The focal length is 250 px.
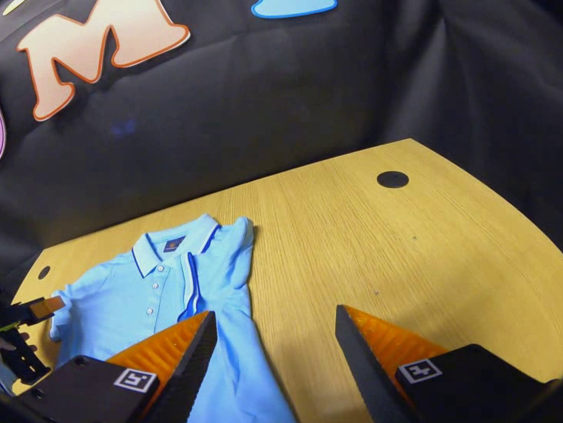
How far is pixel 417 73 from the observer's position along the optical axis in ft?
1.409

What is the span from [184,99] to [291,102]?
0.196m

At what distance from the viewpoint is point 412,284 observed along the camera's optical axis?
0.233 m

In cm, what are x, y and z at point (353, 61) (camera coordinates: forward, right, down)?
(38.7, 14.5, -33.2)

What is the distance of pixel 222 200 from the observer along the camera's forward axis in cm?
46.6

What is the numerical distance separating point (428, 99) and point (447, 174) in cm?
26.7

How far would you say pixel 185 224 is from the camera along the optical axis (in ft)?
1.358

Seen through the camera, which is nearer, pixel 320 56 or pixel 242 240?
pixel 242 240

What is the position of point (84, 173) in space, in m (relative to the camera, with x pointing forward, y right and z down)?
(0.393, -0.414, -0.090)

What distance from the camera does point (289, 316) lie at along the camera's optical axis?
9.45 inches

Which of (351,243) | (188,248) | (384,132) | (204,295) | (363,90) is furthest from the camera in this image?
(384,132)

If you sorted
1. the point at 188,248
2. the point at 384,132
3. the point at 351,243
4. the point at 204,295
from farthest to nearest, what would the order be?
the point at 384,132 > the point at 188,248 > the point at 351,243 > the point at 204,295

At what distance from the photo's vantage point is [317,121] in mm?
455

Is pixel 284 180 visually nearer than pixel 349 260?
No

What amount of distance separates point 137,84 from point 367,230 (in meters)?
0.460

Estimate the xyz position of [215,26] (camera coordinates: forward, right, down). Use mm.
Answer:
(298, -108, -360)

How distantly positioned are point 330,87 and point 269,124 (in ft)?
0.482

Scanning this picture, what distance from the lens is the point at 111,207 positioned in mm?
464

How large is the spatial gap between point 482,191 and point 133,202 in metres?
0.677

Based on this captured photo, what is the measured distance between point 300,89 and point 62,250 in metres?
0.728

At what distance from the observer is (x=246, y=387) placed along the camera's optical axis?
0.173 metres

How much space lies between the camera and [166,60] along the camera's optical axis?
31.4 centimetres

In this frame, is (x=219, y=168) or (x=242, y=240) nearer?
(x=242, y=240)
